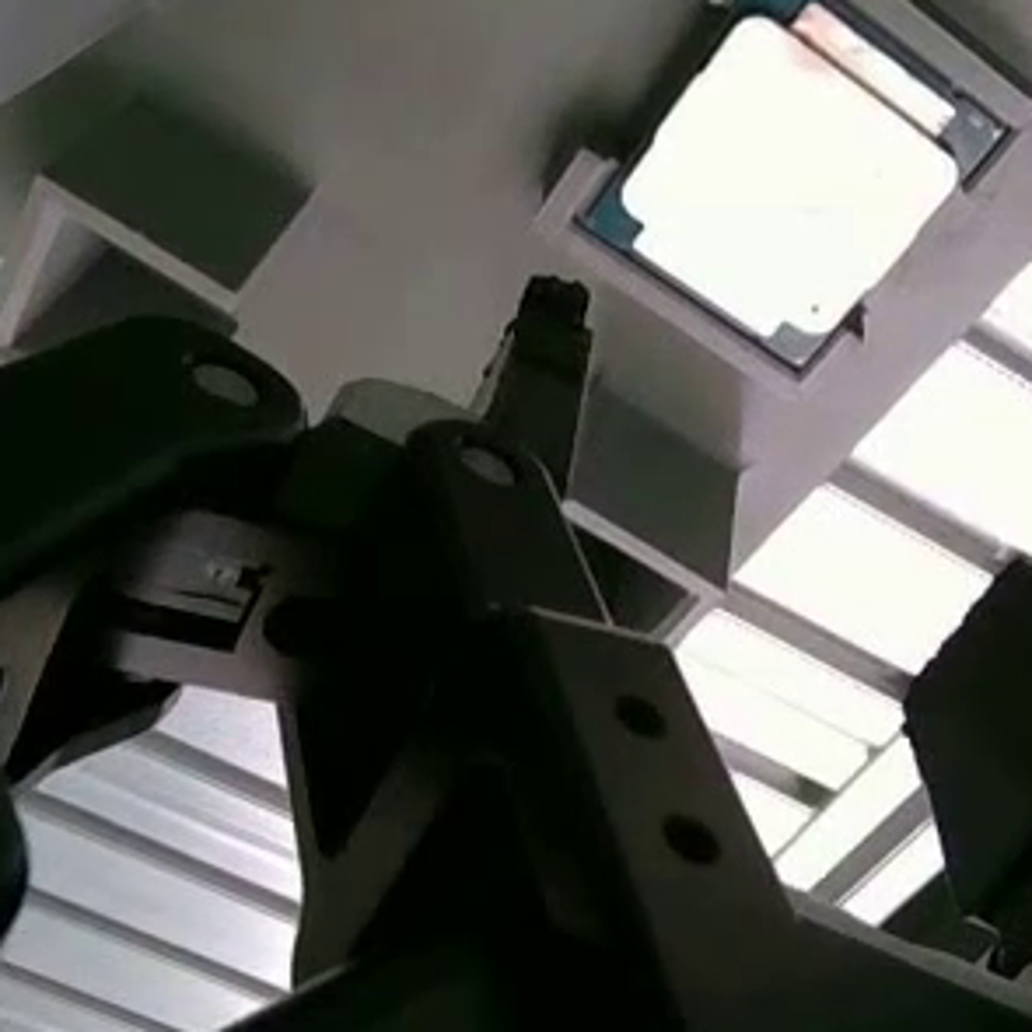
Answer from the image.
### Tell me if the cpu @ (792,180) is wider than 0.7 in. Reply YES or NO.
YES

